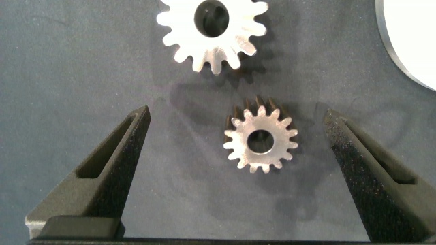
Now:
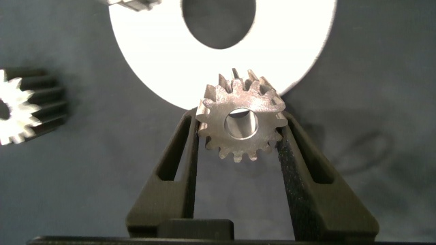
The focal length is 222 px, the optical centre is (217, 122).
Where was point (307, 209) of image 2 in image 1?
on the gripper
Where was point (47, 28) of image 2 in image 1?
out of view
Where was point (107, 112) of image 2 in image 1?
[303, 68]
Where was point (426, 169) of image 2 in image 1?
out of view
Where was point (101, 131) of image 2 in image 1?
[282, 90]
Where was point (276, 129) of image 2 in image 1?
on the gripper
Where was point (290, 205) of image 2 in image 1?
on the gripper
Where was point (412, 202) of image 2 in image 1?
out of view
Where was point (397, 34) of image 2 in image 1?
out of view
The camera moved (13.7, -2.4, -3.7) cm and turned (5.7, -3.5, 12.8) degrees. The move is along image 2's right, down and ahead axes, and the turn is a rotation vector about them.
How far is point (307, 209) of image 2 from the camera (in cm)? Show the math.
Match in image 1: it moves with the camera, so can't triangulate
Depth ≈ 7.4 cm
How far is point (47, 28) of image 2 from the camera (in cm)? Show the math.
Match in image 1: out of view, so can't triangulate
Depth ≈ 15.5 cm
